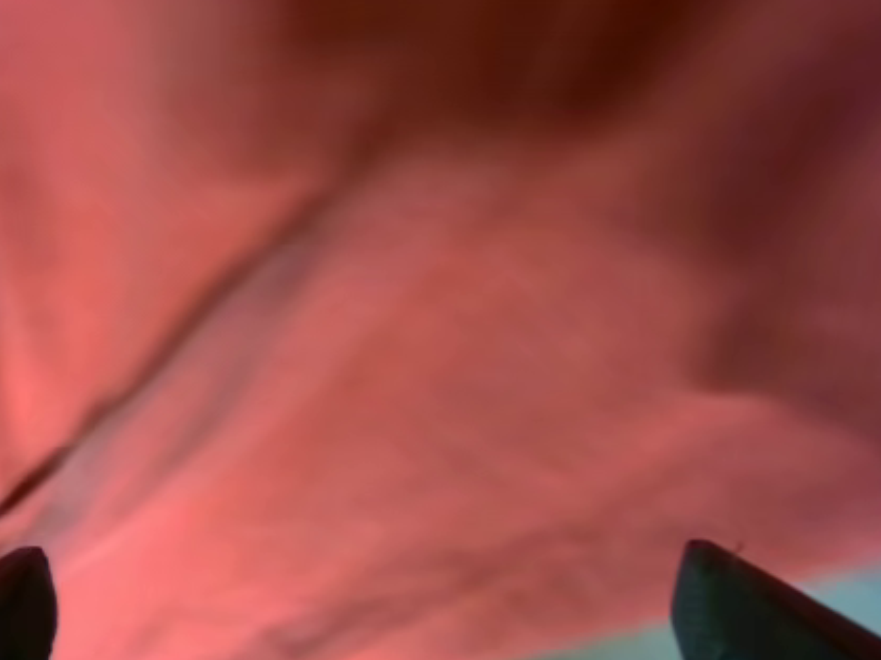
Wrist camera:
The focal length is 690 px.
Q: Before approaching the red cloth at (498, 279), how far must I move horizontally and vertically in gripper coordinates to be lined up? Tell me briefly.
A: The gripper should go 2.6 centimetres right and 3.0 centimetres up.
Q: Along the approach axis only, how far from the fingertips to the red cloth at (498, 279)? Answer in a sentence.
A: The forward distance from the fingertips along the gripper's axis to the red cloth at (498, 279) is 5.2 centimetres.
